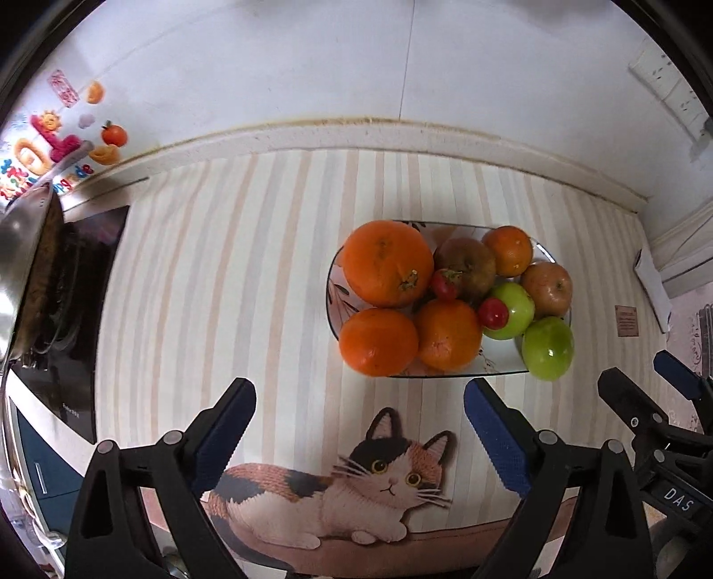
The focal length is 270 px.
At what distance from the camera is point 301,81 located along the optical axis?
232mm

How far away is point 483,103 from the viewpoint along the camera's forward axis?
24.1cm

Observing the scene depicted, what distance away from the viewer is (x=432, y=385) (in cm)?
25.7

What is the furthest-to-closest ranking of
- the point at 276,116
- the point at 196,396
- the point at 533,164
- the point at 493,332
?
the point at 533,164 > the point at 276,116 > the point at 196,396 > the point at 493,332

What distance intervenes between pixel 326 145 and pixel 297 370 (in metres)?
0.289

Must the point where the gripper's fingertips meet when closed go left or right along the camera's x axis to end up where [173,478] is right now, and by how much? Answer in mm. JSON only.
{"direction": "left", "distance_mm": 50}

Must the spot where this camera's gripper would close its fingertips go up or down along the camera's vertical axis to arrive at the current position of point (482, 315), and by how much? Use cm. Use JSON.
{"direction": "up", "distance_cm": 2.5}

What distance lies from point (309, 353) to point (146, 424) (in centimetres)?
24.2

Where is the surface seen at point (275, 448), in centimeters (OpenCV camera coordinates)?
(-8.4, 14.8, 24.2)

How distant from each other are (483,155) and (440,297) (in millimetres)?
257

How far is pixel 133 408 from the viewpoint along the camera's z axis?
247 mm

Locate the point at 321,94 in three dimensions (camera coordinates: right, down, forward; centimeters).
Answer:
(-4.4, -24.8, 25.3)

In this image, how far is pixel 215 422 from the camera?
0.079 m

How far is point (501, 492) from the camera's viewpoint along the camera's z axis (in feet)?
0.728

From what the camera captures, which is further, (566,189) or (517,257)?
(566,189)

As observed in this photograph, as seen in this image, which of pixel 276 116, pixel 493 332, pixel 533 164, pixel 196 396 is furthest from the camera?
pixel 533 164

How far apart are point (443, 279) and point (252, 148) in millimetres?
319

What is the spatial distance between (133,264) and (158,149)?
191 mm

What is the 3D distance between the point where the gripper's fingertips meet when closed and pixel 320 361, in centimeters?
14.2

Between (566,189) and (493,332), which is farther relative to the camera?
(566,189)

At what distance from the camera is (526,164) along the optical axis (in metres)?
0.313

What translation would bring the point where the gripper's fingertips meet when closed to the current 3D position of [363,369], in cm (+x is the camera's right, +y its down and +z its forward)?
(0.5, 1.5, 7.0)

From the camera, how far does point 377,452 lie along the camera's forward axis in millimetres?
242

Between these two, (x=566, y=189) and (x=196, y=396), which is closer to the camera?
(x=196, y=396)

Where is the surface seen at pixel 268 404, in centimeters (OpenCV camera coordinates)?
(-9.2, 10.3, 25.4)

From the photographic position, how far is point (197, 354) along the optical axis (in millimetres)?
267

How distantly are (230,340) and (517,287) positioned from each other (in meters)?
0.294
